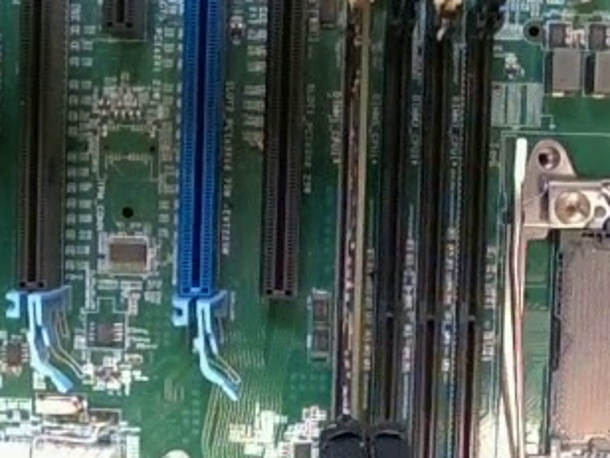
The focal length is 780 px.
what depth is the spot at pixel (502,445) at
1. 199 mm 2. 114 mm 3. 66 mm 4. 346 mm
1. 199 mm
Camera-to-spot at pixel (210,320) range?
1. 188 mm 2. 320 mm
1. 188 mm
Let me know the depth of the spot at pixel (609,58).
1. 192 mm 2. 135 mm
1. 192 mm
Roughly how far is the spot at pixel (515,56) from the spot at pixel (183,381) in the actual scene?
1. 119 mm 2. 254 mm 3. 544 mm
1. 119 mm
Give me the depth of the spot at pixel (183,381).
1. 360 mm 2. 202 mm 3. 113 mm 4. 643 mm
2. 202 mm
Say the depth of the spot at pixel (515,56).
1. 198 mm 2. 106 mm
1. 198 mm
What is the distance between the camera and the spot at pixel (583,334)?
1. 198 mm 2. 277 mm
1. 198 mm
